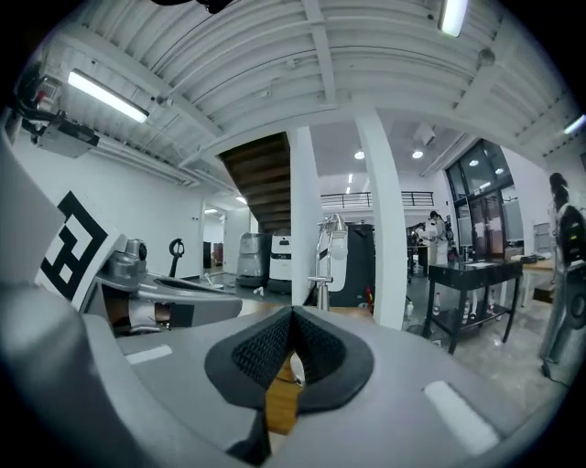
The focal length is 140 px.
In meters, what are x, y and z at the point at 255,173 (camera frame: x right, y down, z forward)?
(-0.711, -1.176, 2.358)

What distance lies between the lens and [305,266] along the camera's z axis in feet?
5.277

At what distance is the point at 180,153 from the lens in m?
1.859

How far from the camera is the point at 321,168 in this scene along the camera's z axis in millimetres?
5389

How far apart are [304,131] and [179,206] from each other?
2.852 metres

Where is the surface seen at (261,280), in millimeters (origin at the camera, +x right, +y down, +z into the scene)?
(-546, 724, 2250)

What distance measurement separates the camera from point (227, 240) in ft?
12.131

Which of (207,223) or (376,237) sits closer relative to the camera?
(376,237)

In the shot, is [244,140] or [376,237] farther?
[244,140]

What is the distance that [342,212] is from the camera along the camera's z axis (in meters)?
5.541

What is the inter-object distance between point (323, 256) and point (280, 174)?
151.5 cm

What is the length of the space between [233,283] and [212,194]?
241.8 cm

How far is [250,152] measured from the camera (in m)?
1.953

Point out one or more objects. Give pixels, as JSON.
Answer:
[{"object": "desk lamp", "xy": [327, 256]}, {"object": "bench", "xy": [279, 408]}]

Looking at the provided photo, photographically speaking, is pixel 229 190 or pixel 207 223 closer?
pixel 229 190

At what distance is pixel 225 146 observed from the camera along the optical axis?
1.727 meters

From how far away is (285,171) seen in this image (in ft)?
7.046

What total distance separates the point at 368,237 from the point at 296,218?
0.793 m
